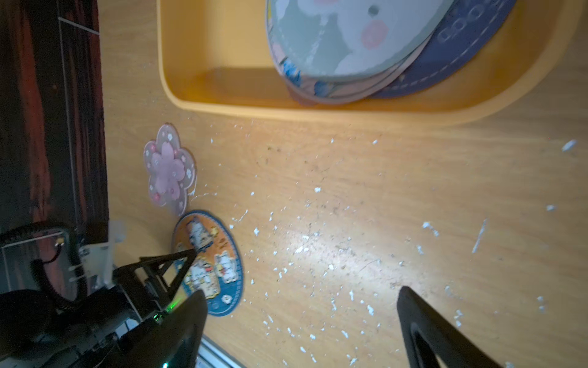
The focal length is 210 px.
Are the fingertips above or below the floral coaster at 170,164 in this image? below
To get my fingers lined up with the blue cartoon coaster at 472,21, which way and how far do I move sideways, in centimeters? 13.9 to the right
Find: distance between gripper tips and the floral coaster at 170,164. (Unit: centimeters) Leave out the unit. 36.9
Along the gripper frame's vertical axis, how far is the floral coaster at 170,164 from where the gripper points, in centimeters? 5.0 down
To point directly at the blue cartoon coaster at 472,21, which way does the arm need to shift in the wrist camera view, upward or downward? up
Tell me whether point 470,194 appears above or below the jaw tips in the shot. above
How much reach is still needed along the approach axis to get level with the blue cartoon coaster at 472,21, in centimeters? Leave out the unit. 13.6
